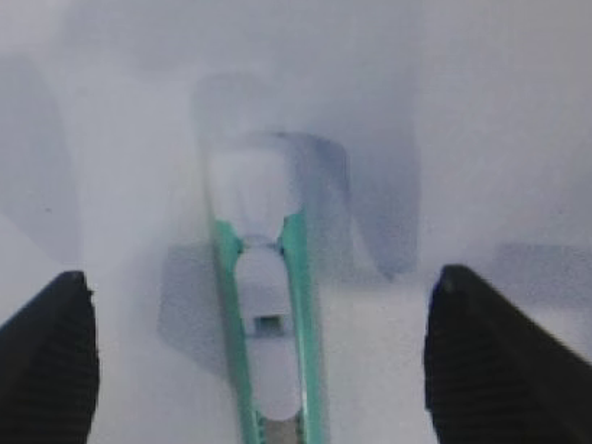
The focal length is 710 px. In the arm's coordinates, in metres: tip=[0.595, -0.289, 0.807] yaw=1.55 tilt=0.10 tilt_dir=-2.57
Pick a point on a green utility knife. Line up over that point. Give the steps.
Green utility knife: pixel (268, 326)
Where the gripper would land: (256, 289)
Offset right in the picture ≈ 0.002 m
Offset up in the picture ≈ -0.009 m
Picture right, in the arm's axes = (cos(yaw), sin(yaw)) = (cos(1.55), sin(1.55)) = (0.021, 1.000)
Picture up, in the arm's axes = (-sin(yaw), cos(yaw)) = (-1.000, 0.021)
Move = offset right × picture right + offset up × picture up = 0.002 × (0.021, 1.000) + (-0.009) × (-1.000, 0.021) = (0.009, 0.002) m
Goal = tip + move = (0.595, -0.289) + (0.009, 0.002) = (0.604, -0.287) m
Length of the move = √(0.009² + 0.002²) = 0.009 m
Lined up before the move (within 0.02 m)? 0.009 < 0.02, so yes
